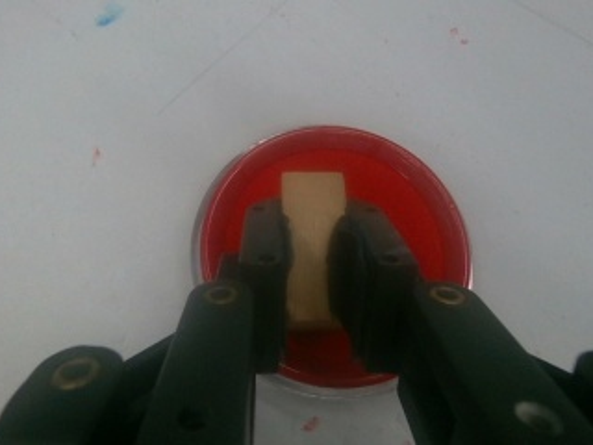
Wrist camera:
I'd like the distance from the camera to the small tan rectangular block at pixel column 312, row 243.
9.4cm.
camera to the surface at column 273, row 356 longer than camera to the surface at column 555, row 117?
No.
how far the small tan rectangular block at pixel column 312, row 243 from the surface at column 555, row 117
About 12.0cm apart.
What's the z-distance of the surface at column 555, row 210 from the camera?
That's 14.2cm.
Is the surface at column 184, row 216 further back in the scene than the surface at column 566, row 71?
No.
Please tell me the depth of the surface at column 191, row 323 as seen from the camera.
Roughly 6.4cm.
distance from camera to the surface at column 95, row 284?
11.9cm, roughly.
